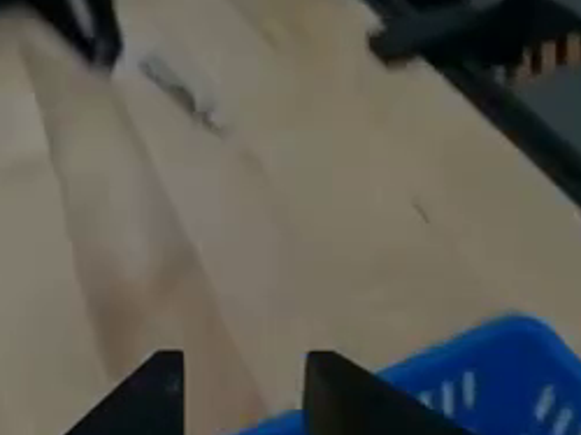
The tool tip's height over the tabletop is 5.5 inches.
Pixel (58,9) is 3.7 inches above the tabletop.
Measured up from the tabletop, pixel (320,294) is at 0.0 inches.
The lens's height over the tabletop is 9.2 inches.
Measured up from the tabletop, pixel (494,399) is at 1.3 inches.
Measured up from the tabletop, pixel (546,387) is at 1.8 inches.
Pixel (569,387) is 2.1 inches above the tabletop.
